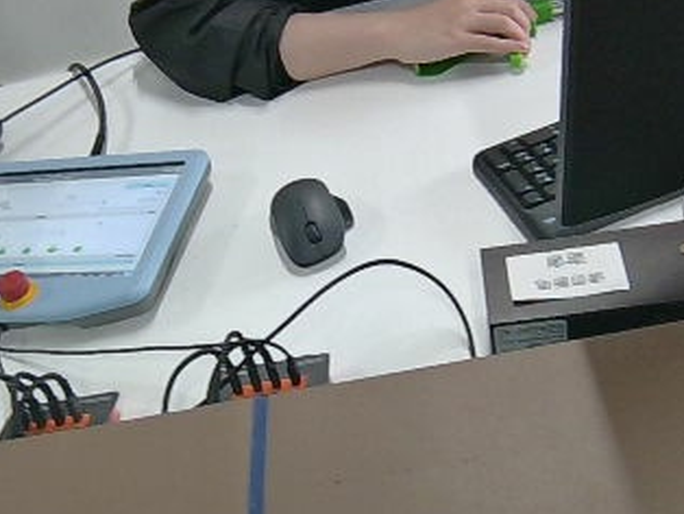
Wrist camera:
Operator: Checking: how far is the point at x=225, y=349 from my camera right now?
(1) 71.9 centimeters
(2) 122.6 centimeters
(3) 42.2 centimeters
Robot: 1
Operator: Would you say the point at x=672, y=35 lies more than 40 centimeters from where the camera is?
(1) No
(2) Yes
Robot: 2
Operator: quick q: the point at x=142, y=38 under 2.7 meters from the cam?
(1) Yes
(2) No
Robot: 1
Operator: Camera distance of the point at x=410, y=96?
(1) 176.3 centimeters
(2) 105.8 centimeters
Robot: 2
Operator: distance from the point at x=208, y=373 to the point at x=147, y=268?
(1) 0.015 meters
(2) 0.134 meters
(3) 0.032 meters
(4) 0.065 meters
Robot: 2
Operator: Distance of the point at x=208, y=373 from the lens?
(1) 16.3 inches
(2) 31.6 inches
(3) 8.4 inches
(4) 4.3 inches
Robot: 2
